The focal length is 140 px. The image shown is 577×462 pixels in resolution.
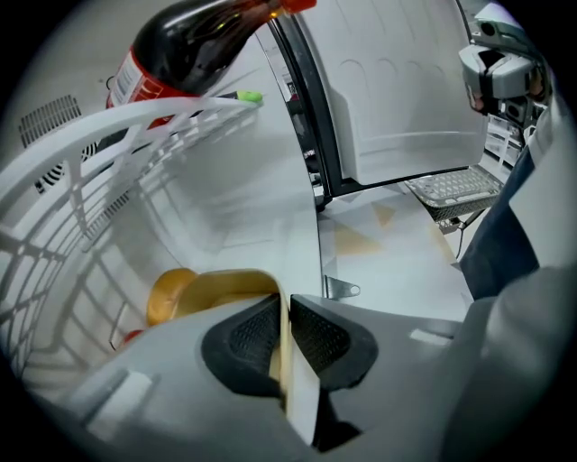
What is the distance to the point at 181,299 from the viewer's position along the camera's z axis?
0.120 m

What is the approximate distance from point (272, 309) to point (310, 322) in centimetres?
2.8

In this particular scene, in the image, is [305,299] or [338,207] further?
[338,207]

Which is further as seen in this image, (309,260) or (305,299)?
(309,260)

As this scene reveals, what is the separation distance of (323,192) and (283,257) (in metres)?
0.156

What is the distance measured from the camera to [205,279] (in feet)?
0.424

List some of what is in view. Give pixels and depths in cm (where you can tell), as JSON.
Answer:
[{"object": "container", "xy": [222, 287], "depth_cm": 13.0}, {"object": "white wire shelf", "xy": [109, 136]}, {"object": "cola bottle", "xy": [179, 50]}]

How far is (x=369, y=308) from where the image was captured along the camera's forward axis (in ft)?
0.454

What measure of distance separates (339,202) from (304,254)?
0.185 m

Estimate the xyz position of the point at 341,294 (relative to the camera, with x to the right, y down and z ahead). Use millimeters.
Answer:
(67, 82, 154)

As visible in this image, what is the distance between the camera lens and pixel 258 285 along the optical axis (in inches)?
4.79

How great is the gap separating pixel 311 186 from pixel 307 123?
0.361 ft

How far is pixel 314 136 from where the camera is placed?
0.181 metres

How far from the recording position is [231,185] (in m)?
0.246

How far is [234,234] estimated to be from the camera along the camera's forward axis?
0.802 feet

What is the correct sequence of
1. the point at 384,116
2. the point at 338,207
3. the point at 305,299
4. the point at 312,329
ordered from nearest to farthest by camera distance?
1. the point at 312,329
2. the point at 305,299
3. the point at 384,116
4. the point at 338,207

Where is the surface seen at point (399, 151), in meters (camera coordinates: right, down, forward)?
(0.181, -0.126, 0.164)

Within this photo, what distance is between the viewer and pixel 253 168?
0.222 meters
